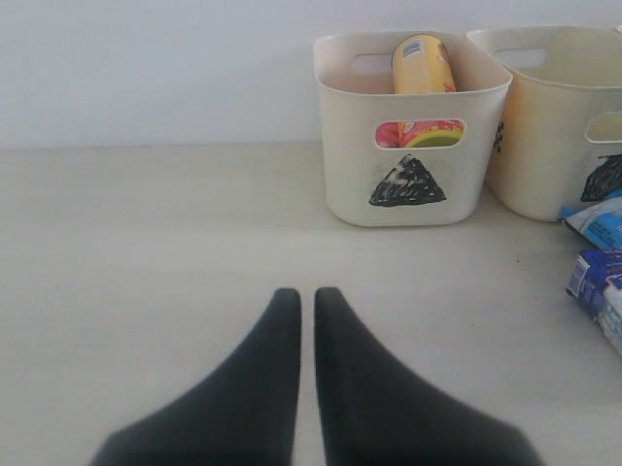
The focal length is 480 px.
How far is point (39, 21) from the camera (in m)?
0.597
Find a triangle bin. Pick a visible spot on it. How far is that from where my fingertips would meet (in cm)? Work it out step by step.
Where the fingertips would meet: pixel (315, 338), depth ≈ 12.0 cm
Triangle bin: pixel (350, 145), depth ≈ 43.8 cm
Forward = object depth - fingertip depth = 43.8 - 12.0 = 31.8 cm
Right of the fingertips ≈ 3.6 cm
Down from the fingertips ≈ -9.2 cm
Total distance = √(forward² + right² + down²) = √(31.8² + 3.6² + (-9.2)²) = 33.3 cm
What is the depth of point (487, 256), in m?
0.454
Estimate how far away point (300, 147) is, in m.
0.683
